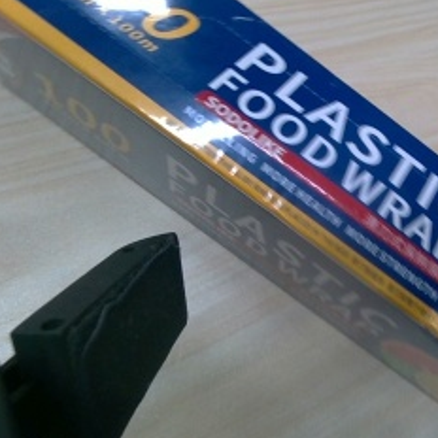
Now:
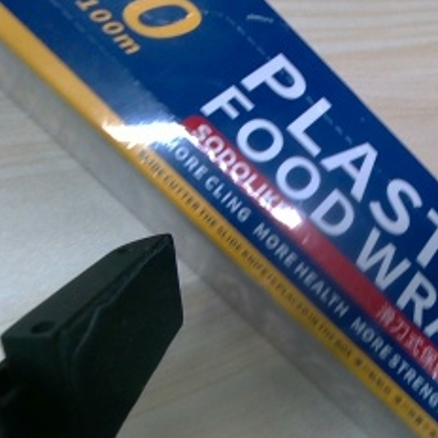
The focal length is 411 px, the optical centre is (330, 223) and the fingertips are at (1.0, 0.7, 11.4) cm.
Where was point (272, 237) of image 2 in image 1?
[275, 173]
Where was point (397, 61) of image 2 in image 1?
[359, 54]
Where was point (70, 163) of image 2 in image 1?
[100, 163]
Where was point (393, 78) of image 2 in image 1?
[357, 67]
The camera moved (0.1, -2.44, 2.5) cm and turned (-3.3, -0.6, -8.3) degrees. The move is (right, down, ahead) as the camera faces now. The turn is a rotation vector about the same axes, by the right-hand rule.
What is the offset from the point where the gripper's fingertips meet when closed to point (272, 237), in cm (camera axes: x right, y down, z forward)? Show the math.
Match in image 1: (275, 173)
Lens distortion: small
Without the rotation = (275, 173) rotated by (3.3, 0.6, 8.3) degrees = (288, 142)
Parallax in y = 142 − 237 = -95 px
Pixels from centre = 142 − 223 = -81 px
Depth = (focal length × move down − pixels from centre × move ahead) ÷ parallax = (411 × (-2.44) − (-81) × 2.5) ÷ (-95) = (-1002.84 − (-202.5)) ÷ (-95) = -800.34 ÷ (-95) = 8.4 cm
Right of the camera = (x − centre x) × depth ÷ focal length = (272 − 330) × 8.4 ÷ 411 = -1.2 cm
Down from the camera = (y − centre y) × depth ÷ focal length = (237 − 223) × 8.4 ÷ 411 = 0.3 cm
Offset = (right, down, depth) − fingertips = (-1.2, 0.3, 8.4) − (1.0, 0.7, 11.4) = (-2.2, -0.4, -3.0) cm
Between the fingers? maybe
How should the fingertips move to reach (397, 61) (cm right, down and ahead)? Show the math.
Match in image 1: (359, 54)
Lens distortion: small
Without the rotation = (359, 54) rotated by (3.3, 0.6, 8.3) degrees = (391, 32)
Parallax in y = 32 − 61 = -29 px
Pixels from centre = 32 − 223 = -191 px
Depth = (focal length × move down − pixels from centre × move ahead) ÷ parallax = (411 × (-2.44) − (-191) × 2.5) ÷ (-29) = (-1002.84 − (-477.5)) ÷ (-29) = -525.34 ÷ (-29) = 18.1 cm
Right of the camera = (x − centre x) × depth ÷ focal length = (397 − 330) × 18.1 ÷ 411 = 3.0 cm
Down from the camera = (y − centre y) × depth ÷ focal length = (61 − 223) × 18.1 ÷ 411 = -7.1 cm
Offset = (right, down, depth) − fingertips = (3.0, -7.1, 18.1) − (1.0, 0.7, 11.4) = (2.0, -7.8, 6.7) cm
Between the fingers? no
